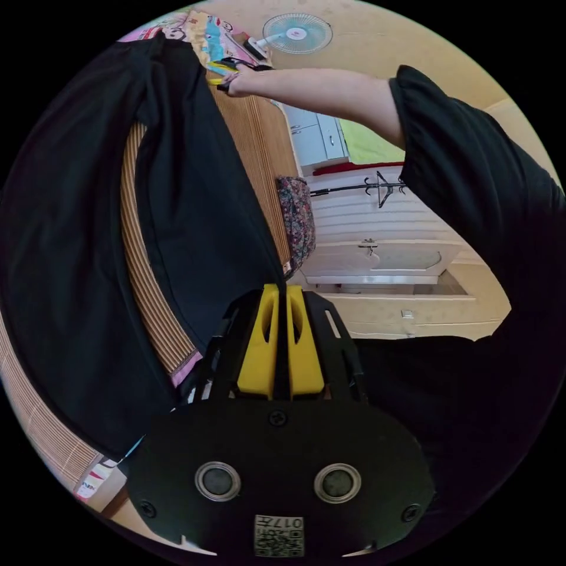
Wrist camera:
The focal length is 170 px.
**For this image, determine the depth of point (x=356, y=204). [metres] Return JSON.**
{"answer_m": 1.93}

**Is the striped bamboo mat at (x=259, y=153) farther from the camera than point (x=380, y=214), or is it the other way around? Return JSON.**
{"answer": "point (x=380, y=214)"}

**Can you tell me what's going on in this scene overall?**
A gripper is positioned over a dark garment, which looks like a pair of trousers, spread out on a striped surface in a room. A person's arm reaches across to the far end of the garment, where there is another yellow and black tool. A fan, a patterned bag and pale furniture are visible in the background.

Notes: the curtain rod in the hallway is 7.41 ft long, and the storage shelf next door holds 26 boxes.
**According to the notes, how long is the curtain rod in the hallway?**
The curtain rod in the hallway is 7.41 ft long.

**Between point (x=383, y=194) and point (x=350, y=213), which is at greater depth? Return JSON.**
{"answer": "point (x=350, y=213)"}

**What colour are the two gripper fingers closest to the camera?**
The two gripper fingers are yellow.

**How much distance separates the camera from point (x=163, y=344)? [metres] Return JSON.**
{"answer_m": 0.28}

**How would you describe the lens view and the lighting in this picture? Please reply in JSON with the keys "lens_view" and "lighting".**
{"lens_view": "circular fisheye with black corners", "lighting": "indoor, moderately bright"}

